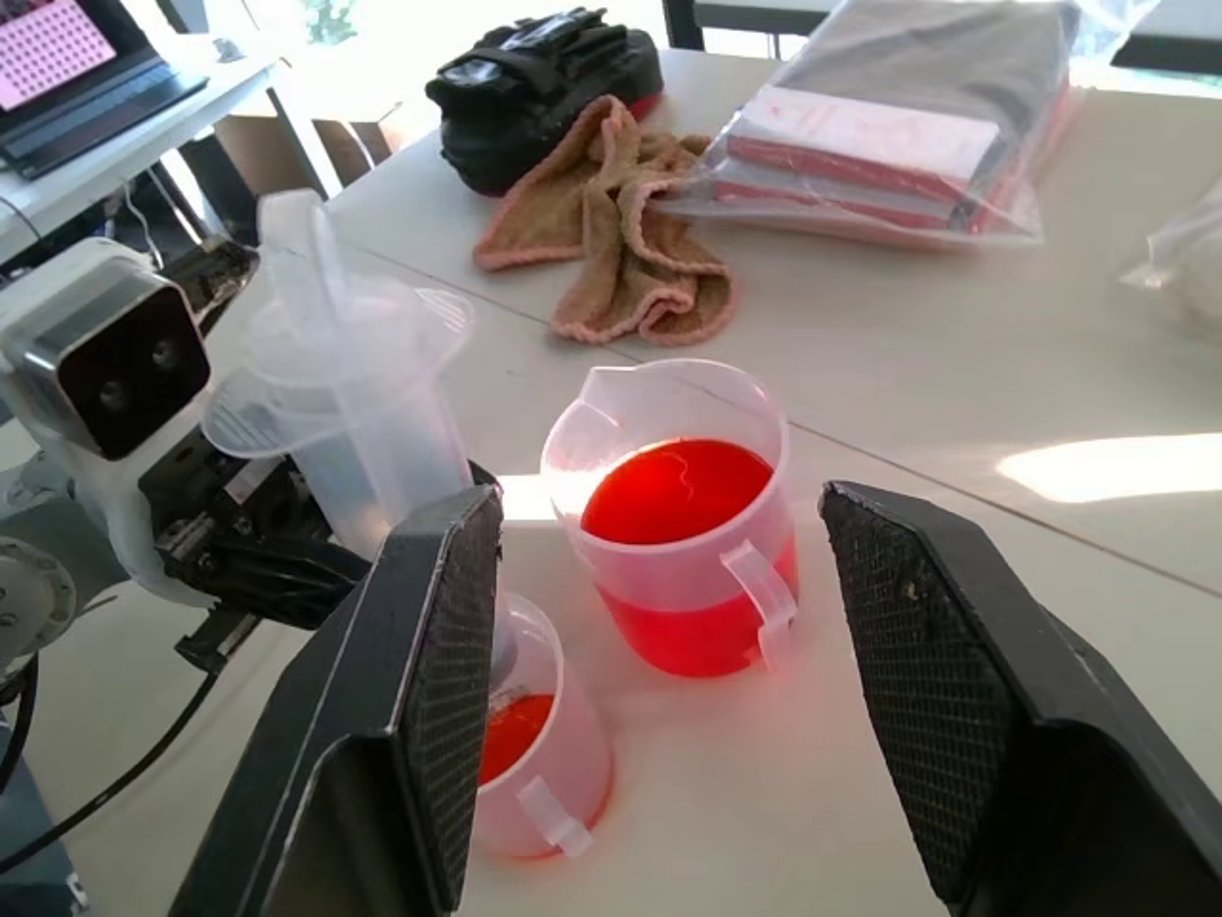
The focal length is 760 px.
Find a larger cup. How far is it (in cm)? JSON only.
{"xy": [701, 602], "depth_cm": 27.6}
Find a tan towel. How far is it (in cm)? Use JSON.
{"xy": [652, 281], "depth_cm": 50.0}
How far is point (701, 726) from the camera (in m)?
0.311
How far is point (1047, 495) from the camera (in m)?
0.343
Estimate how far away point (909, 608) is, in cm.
7.6
